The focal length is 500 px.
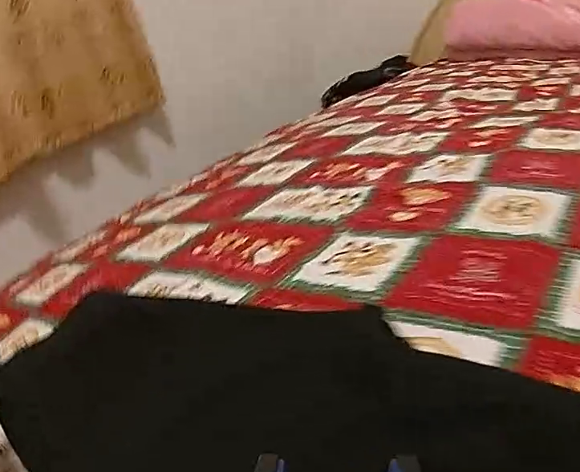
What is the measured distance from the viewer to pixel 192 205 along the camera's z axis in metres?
0.636

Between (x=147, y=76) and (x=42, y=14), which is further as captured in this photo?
(x=147, y=76)

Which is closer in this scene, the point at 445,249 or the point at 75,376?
the point at 75,376

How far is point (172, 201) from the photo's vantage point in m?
0.683

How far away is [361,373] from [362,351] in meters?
0.015

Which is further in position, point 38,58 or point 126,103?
point 126,103

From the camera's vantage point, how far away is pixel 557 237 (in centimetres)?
30.9

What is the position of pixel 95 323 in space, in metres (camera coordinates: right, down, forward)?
(-0.144, 0.058, 0.340)

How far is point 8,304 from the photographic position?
1.712ft

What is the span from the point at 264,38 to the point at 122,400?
1994 millimetres

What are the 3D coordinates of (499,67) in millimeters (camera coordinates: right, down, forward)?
(532, -471, 1179)

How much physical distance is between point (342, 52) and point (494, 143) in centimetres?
181.8

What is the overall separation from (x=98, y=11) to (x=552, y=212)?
151.1 centimetres

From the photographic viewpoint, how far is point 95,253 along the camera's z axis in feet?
1.883

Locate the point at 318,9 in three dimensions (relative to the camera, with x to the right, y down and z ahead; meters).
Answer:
(0.108, -1.073, 2.149)

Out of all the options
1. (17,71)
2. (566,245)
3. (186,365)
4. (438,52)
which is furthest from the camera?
(438,52)

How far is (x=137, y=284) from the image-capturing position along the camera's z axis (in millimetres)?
439

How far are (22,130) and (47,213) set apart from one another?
31.0cm

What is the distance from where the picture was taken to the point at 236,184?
658mm

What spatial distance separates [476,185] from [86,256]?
0.450 meters

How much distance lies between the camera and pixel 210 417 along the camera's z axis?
0.220 metres

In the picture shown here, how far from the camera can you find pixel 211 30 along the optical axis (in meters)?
1.809

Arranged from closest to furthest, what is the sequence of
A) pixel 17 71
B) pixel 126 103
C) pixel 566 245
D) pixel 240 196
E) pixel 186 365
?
1. pixel 186 365
2. pixel 566 245
3. pixel 240 196
4. pixel 17 71
5. pixel 126 103
